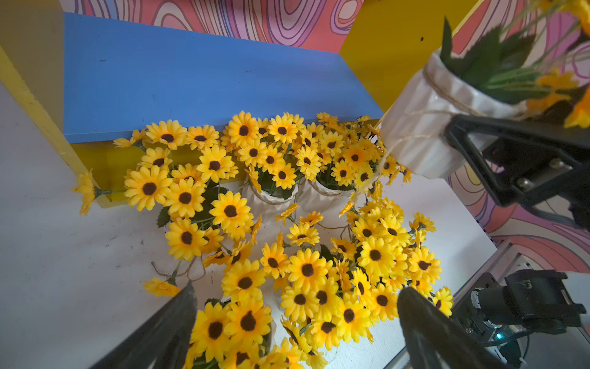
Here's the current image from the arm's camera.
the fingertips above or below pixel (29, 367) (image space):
above
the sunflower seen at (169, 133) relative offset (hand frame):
4.9 inches left; 1.4 inches up; 5.5 inches forward
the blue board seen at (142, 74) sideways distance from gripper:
7.7 inches left
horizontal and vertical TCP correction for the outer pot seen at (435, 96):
4.2 inches right; 2.8 inches up
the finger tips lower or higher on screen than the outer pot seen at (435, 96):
lower
